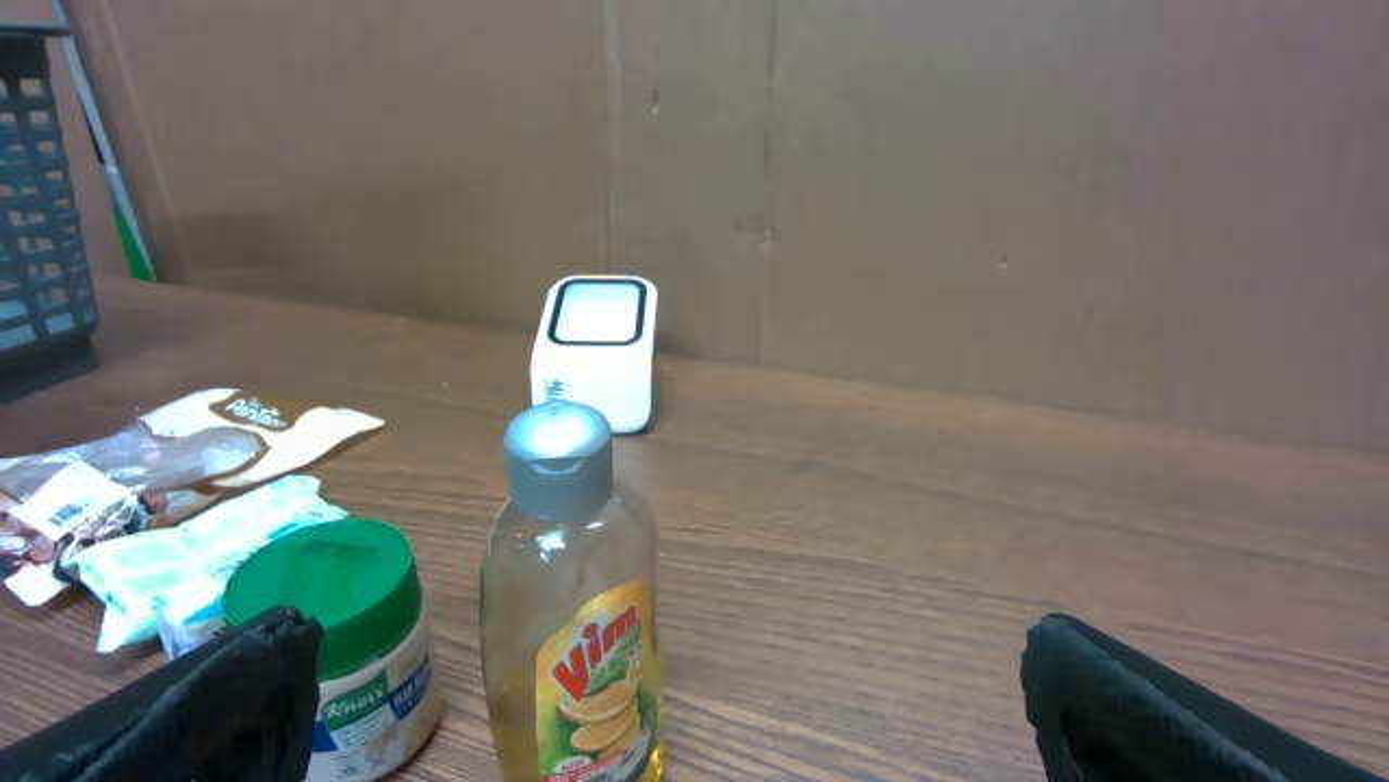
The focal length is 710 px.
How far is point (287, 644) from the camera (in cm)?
8.8
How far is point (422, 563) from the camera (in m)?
0.393
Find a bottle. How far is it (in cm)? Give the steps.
Pixel: (571, 663)
Endpoints: (483, 595), (655, 590)
Apparent span = √((655 - 483)² + (595 - 590)²) = 172 px
Physical span ≈ 5.3 cm
Distance from the camera = focal length · physical span / apparent span = 710 · 5.3 / 172 = 21.9 cm
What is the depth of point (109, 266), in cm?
94.8
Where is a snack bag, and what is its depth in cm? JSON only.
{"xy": [103, 489], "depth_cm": 39.2}
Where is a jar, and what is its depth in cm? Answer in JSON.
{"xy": [335, 572], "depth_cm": 26.2}
